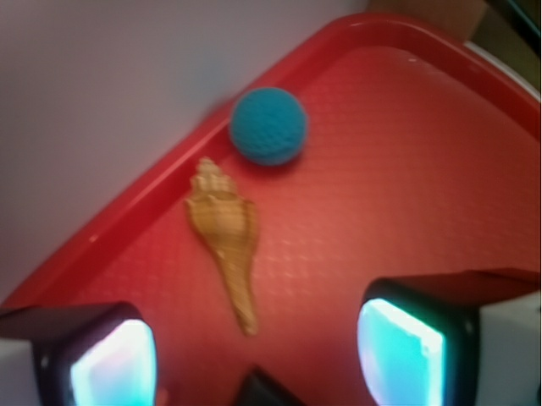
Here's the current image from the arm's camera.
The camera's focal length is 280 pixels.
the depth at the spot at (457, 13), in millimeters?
159 mm.
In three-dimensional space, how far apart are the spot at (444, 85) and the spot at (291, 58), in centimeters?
10.0 cm.
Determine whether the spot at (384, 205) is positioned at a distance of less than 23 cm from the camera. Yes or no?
Yes.
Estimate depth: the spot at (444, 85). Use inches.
6.7 in.
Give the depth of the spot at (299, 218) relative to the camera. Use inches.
5.7 in.
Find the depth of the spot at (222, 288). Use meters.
0.133 m.
